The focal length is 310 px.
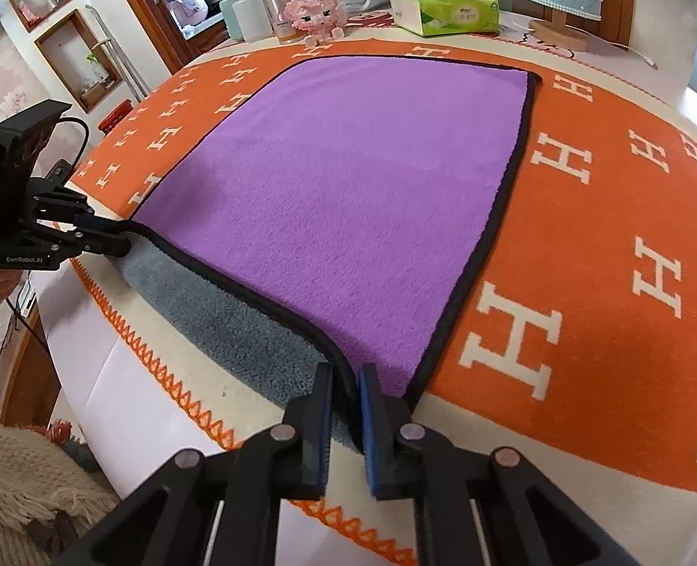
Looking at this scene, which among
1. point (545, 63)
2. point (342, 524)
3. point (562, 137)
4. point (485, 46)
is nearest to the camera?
point (342, 524)

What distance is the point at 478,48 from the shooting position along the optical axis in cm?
27.9

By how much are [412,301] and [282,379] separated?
0.072 m

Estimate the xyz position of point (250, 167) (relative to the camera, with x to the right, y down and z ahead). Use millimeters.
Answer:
(-78, -93, 229)

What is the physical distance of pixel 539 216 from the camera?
0.157 meters

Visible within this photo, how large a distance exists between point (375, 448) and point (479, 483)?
0.098 feet

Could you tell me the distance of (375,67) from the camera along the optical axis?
0.897 feet

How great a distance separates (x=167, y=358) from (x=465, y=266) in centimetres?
18.3

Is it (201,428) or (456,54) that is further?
(456,54)

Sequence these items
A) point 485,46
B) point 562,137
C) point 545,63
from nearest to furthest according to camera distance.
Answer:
point 562,137
point 545,63
point 485,46

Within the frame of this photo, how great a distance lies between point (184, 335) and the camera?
0.548ft

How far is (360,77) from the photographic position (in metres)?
0.265

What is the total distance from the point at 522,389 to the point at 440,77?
271 millimetres

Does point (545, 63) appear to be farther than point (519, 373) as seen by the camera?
Yes

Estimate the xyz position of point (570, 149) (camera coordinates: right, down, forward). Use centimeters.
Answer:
(16.9, -10.3, 17.7)

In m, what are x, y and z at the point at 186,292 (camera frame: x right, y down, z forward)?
(-0.101, 0.006, 0.176)

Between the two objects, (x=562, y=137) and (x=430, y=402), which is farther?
(x=562, y=137)

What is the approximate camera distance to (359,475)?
0.118 m

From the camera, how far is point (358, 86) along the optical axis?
25.7 cm

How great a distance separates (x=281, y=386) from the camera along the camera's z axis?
0.138 metres

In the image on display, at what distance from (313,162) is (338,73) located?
0.156 meters

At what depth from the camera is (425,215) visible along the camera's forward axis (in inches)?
6.67

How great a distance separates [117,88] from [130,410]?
1828 mm
